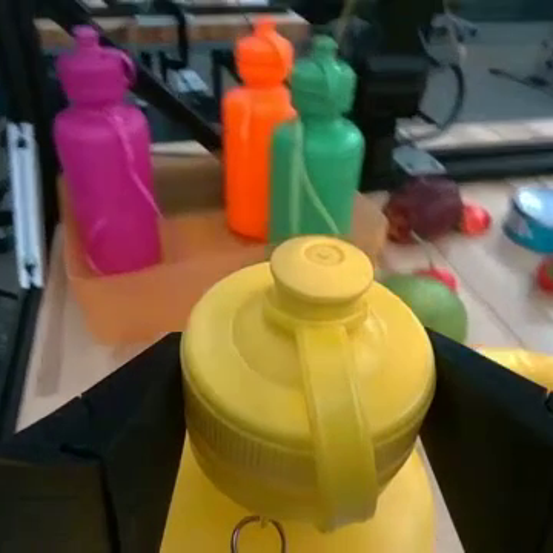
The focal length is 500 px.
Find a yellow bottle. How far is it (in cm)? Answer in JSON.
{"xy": [311, 360], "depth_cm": 8.0}
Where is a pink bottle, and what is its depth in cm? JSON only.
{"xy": [102, 135], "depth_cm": 36.9}
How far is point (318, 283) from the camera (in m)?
0.08
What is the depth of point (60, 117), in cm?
38.3
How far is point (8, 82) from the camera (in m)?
0.43
